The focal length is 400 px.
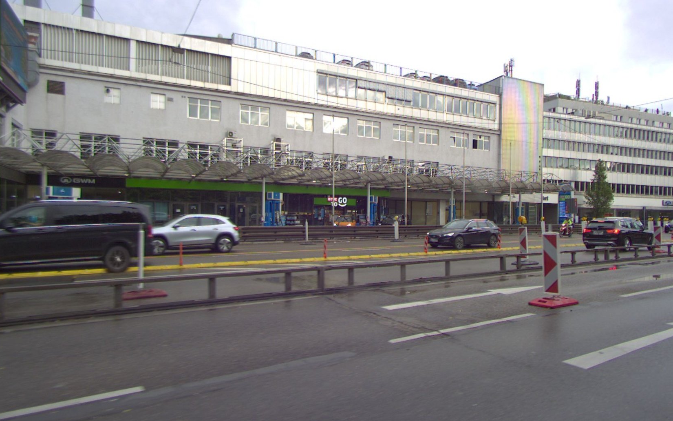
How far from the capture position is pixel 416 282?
933 centimetres

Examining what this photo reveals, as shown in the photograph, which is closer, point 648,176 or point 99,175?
point 99,175

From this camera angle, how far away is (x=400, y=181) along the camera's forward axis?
37.7 metres

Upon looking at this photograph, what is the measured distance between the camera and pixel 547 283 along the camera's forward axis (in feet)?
24.2

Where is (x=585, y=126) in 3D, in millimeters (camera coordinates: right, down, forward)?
(44885, -14584, 73842)

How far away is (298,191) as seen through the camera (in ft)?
133

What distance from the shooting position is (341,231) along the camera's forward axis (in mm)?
27276

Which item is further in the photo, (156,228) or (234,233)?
(234,233)

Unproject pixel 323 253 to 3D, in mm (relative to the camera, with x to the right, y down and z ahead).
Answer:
(-494, 1538, 14738)

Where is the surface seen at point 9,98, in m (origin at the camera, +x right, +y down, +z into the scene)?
(-21.71, -7.12, 26.14)

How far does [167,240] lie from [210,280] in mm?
6136

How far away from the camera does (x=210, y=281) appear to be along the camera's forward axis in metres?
7.09

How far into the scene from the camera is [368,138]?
44.5 meters

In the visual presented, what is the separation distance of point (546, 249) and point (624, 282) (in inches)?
133

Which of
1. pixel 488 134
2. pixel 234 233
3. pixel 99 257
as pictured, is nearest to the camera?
pixel 99 257

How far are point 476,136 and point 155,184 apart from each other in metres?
38.5

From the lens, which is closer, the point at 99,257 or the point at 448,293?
the point at 448,293

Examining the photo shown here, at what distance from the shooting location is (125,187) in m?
33.6

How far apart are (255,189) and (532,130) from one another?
39.7 metres

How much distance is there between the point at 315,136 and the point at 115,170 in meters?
19.0

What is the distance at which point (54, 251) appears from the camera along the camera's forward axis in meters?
10.9

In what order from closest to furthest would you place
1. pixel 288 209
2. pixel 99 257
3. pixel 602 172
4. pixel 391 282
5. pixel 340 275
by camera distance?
pixel 391 282 → pixel 340 275 → pixel 99 257 → pixel 288 209 → pixel 602 172

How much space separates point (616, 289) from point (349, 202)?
35.0 m
